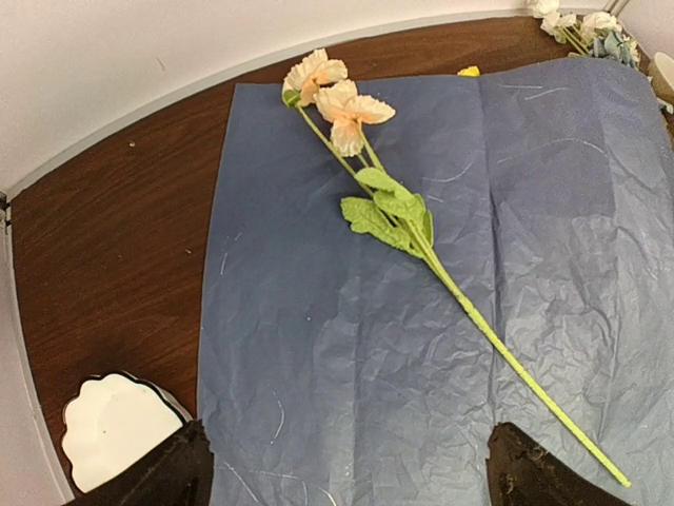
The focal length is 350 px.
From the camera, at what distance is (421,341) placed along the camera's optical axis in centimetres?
29.7

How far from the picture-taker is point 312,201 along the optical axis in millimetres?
326

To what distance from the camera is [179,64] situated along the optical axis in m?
0.337

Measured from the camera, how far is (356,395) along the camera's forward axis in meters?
0.284

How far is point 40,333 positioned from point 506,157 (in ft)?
1.714

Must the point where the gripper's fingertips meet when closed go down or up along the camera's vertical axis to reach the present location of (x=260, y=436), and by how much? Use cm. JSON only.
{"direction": "down", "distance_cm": 9.4}

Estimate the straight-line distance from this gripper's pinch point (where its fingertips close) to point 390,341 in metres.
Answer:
0.207

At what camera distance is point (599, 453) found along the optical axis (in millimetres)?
269

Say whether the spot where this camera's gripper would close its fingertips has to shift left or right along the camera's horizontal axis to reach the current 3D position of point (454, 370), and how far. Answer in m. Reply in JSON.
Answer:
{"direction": "right", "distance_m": 0.093}

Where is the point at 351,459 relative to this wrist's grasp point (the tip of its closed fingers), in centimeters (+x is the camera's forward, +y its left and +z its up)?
(17.6, -0.3, -11.1)

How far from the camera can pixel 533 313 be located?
0.988 feet

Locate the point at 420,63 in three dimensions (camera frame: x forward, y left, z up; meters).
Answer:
(0.381, -0.091, 0.244)

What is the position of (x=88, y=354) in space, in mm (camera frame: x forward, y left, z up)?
(280, 254, -90)

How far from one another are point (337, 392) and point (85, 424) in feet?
0.777

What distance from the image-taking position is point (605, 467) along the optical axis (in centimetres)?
26.7

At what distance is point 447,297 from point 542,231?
115 mm

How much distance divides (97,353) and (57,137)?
0.883 feet

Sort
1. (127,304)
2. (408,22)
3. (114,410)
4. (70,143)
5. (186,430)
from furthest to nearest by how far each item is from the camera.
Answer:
(408,22), (70,143), (127,304), (114,410), (186,430)

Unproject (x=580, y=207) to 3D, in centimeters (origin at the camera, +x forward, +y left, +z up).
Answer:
(28.1, -22.1, 5.3)

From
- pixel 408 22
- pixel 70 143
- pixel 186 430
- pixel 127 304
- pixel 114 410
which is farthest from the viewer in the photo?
pixel 408 22

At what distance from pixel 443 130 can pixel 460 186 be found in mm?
62

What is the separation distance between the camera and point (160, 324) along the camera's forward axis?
0.959ft

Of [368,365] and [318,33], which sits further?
[318,33]

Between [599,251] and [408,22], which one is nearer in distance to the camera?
[599,251]

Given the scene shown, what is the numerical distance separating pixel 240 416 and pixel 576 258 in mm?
339

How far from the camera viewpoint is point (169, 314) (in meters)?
0.295
